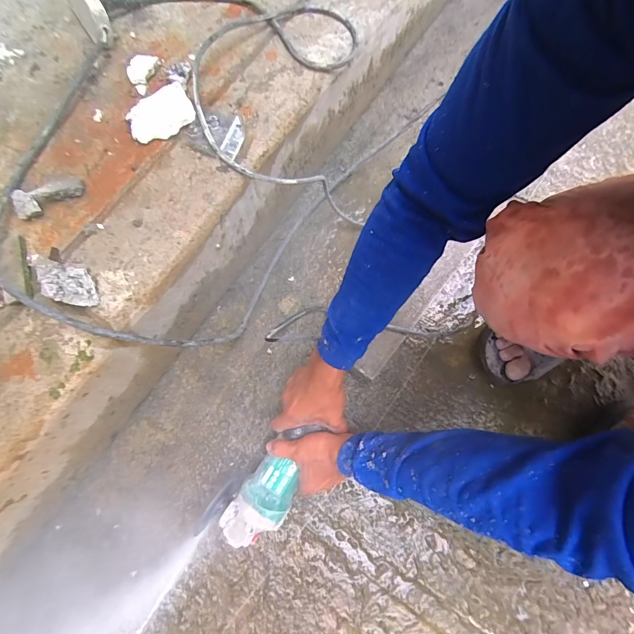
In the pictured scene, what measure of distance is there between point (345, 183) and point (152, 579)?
28.57 inches

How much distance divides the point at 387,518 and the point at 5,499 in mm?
491

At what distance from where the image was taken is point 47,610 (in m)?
0.432

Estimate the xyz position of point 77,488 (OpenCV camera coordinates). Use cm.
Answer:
(-35.9, 25.7, 50.7)

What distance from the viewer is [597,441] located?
0.824ft

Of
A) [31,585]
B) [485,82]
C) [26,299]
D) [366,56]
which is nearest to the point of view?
[485,82]

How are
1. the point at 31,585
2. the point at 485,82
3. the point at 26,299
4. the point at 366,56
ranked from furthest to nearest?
the point at 366,56, the point at 31,585, the point at 26,299, the point at 485,82

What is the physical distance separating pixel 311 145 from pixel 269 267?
223mm

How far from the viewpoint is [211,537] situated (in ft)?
1.667

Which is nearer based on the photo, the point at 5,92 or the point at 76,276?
the point at 76,276

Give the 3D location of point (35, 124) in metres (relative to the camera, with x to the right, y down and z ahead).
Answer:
(-0.391, -0.268, 0.472)

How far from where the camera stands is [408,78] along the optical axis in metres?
0.743

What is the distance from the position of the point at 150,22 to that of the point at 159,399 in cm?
59.3

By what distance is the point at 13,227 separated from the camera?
432mm

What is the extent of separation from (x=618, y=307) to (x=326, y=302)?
0.433 meters

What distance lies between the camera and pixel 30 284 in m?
0.415

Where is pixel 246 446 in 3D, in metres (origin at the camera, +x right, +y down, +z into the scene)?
(-0.114, 0.209, 0.545)

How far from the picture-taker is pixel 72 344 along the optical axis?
40.0 centimetres

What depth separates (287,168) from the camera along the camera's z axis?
556mm

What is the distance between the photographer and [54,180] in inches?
17.66

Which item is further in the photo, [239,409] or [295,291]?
[295,291]

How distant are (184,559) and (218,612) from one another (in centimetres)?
8.7
